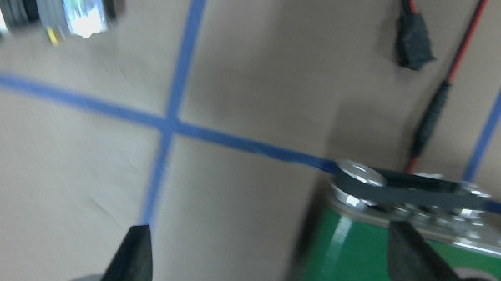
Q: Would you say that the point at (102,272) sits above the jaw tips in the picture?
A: No
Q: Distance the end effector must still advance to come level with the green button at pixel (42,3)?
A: Around 8 cm
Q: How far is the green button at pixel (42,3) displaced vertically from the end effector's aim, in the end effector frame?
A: 10 cm up
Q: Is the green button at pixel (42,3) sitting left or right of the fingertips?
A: Left
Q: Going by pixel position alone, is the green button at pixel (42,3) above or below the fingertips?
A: Above
